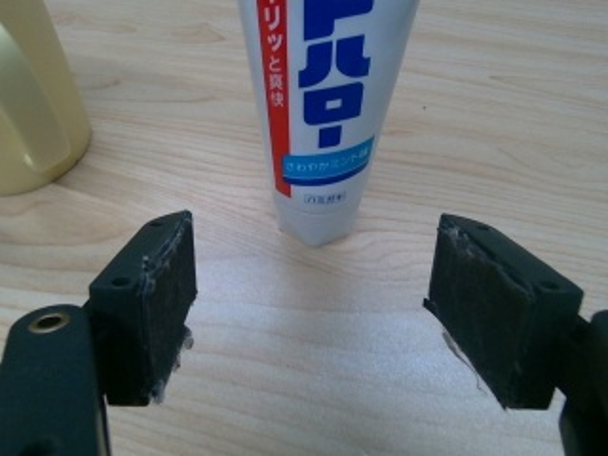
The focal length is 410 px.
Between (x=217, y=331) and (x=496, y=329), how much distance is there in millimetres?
108

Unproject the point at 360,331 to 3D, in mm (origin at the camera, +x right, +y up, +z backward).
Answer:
(21, -40, -160)

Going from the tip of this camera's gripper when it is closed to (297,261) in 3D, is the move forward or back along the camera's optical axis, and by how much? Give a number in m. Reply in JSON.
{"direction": "forward", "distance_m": 0.064}

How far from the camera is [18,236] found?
18.3 centimetres

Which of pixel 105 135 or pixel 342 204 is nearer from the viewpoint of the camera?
pixel 342 204

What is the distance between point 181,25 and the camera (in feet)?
0.949

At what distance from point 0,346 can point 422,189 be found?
0.192 metres

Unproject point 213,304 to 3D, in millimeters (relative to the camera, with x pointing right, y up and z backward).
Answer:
(-37, -31, -165)

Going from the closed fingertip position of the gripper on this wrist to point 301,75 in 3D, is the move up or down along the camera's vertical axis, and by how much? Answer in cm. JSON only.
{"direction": "up", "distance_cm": 4.9}

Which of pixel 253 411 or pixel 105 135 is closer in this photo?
pixel 253 411

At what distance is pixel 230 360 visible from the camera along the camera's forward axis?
152 mm

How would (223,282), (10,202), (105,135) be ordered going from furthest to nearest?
1. (105,135)
2. (10,202)
3. (223,282)

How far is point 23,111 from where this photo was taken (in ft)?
0.449

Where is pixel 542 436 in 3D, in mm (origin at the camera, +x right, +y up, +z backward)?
(78, -69, -140)

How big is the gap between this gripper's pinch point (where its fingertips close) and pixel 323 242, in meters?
0.067

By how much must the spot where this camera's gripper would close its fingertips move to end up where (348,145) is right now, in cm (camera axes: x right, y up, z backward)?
(1.2, 3.3, -2.1)

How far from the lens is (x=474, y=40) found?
27.6cm

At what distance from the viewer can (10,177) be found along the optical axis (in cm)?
18.4

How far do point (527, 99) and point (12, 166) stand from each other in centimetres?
27.0

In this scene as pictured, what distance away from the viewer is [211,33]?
0.282 meters

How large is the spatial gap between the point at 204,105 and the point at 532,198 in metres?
0.179

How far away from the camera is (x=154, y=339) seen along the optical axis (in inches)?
2.90

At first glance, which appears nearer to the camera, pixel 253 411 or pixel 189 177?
pixel 253 411

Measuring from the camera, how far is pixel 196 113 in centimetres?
23.3

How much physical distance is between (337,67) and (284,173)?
1.74 inches

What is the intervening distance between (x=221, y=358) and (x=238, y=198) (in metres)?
0.077

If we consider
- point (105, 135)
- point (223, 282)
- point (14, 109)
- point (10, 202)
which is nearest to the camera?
point (14, 109)
